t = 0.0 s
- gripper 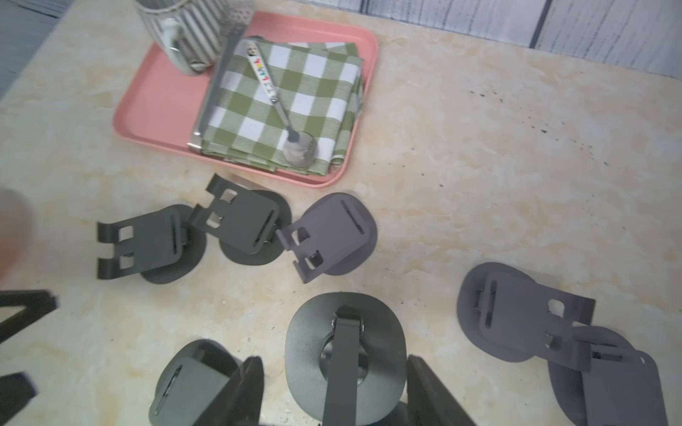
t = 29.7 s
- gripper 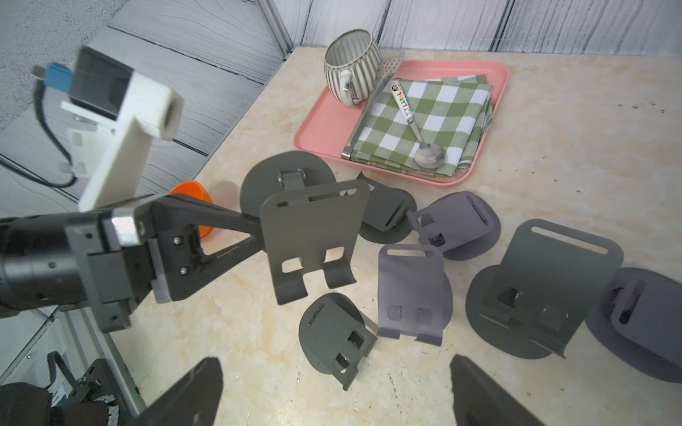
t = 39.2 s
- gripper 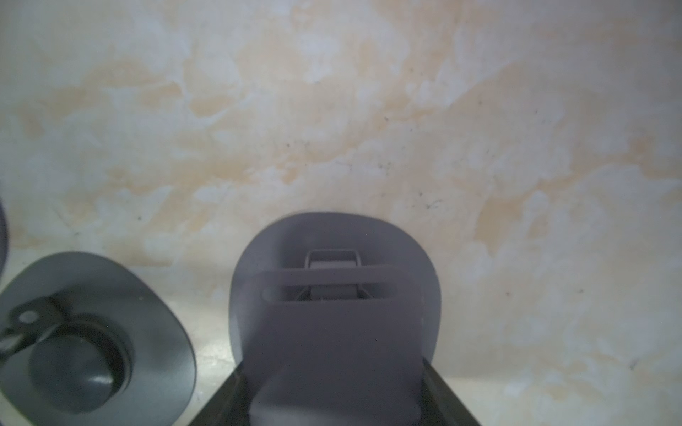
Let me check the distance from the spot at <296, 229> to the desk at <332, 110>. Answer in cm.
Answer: 4.2 centimetres
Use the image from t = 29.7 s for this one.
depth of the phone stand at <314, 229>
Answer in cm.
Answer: 16.9 centimetres
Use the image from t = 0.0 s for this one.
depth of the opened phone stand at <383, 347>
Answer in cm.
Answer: 15.2 centimetres
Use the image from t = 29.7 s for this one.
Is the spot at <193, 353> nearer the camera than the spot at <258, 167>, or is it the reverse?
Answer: the spot at <258, 167>
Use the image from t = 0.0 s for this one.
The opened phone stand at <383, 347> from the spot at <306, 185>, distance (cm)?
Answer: 17.0 centimetres
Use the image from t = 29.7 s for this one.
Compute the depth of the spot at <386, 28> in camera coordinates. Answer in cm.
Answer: 47.4 centimetres
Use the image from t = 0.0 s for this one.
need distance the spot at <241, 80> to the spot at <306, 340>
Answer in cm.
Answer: 28.8 centimetres
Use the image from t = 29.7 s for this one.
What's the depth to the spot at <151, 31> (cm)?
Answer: 45.3 centimetres
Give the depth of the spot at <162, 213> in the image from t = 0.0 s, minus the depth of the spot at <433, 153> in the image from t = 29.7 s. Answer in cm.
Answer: -5.7 centimetres
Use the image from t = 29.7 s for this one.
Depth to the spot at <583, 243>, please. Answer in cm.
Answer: 15.9 centimetres
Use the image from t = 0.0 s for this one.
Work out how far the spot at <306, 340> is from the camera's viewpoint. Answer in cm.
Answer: 15.7 centimetres
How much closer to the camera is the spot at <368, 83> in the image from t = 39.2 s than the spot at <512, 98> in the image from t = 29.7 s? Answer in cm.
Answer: 25.4 centimetres
